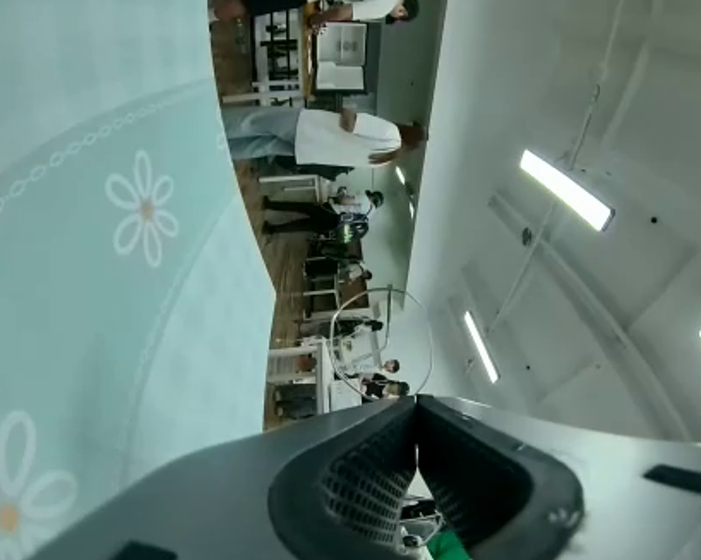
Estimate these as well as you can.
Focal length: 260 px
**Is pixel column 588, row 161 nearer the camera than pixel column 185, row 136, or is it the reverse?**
Going with pixel column 185, row 136.

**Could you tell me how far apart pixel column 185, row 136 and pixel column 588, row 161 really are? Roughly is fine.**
Straight line: 11 ft.

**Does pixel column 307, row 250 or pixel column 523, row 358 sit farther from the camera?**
Pixel column 307, row 250 is more distant.

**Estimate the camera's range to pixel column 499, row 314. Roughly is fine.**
Somewhere near 12 ft.

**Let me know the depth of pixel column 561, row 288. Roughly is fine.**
I'd say 8 ft.

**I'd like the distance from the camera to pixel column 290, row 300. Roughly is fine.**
It's roughly 13 ft from the lens.

